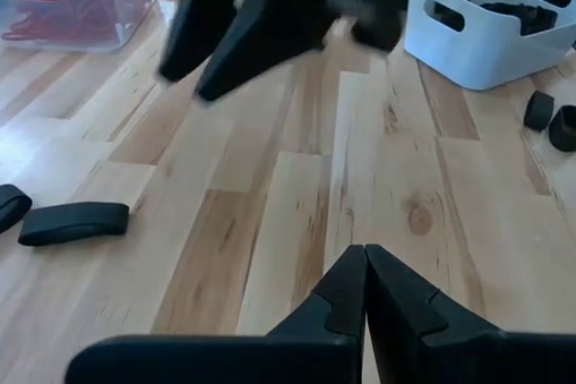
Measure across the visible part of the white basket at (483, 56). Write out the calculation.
True span ≈ 19.4 cm
Edge pixels: (405, 41), (574, 41)
Span in the image = 574 - 405 = 169 px
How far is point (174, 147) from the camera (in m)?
0.291
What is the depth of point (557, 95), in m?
0.401
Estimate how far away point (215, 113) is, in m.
0.325
